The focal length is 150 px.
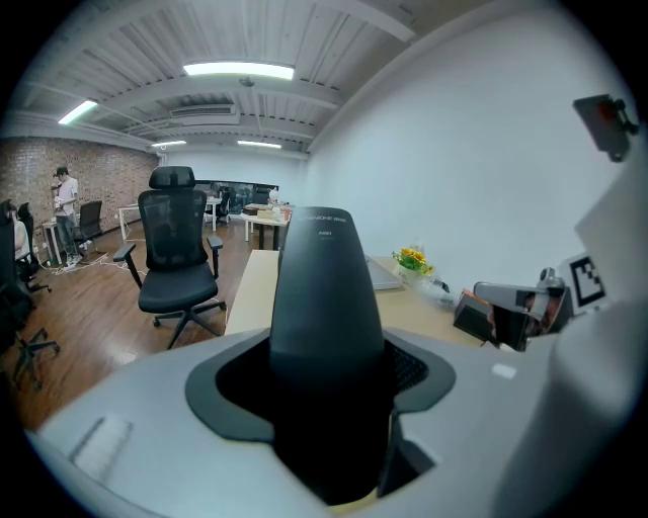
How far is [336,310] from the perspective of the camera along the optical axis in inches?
3.60

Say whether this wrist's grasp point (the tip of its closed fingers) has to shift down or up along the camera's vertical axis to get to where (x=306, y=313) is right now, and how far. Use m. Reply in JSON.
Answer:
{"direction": "up", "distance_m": 0.019}

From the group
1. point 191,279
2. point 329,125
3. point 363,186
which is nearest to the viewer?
point 191,279

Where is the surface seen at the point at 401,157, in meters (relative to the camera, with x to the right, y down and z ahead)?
(0.625, -0.805, 1.025)

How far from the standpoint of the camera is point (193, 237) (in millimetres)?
925

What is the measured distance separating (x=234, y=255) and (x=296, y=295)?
8.686 feet

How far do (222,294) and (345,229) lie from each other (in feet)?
5.670

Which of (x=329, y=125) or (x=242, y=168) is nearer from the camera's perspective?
(x=329, y=125)

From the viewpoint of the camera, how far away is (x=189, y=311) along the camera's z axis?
0.913 m

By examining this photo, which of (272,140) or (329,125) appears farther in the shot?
(272,140)

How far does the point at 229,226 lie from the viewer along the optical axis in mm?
3902

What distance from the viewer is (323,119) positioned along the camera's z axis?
282.4cm

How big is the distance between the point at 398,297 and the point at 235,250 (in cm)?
268.3

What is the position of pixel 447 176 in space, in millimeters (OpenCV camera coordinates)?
(720, -471, 688)

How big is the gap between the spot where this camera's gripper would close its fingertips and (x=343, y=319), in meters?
0.027

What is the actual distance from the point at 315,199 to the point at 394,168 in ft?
8.086

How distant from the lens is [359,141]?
161.4cm

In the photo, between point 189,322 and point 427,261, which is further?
point 189,322

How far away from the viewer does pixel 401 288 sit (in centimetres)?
66.6

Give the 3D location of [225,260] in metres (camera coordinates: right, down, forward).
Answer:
(-1.494, 0.055, 2.084)

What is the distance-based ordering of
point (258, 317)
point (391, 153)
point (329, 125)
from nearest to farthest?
point (258, 317), point (391, 153), point (329, 125)

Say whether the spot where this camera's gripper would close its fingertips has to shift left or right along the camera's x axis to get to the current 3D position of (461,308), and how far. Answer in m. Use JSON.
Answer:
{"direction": "right", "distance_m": 0.509}

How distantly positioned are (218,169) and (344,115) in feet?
13.432

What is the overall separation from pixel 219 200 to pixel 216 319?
333.3 centimetres

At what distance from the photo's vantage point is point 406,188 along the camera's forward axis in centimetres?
100.9

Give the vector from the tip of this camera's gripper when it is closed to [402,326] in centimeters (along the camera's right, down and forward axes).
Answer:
(24.3, 16.9, 32.2)

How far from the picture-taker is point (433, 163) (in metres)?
0.758
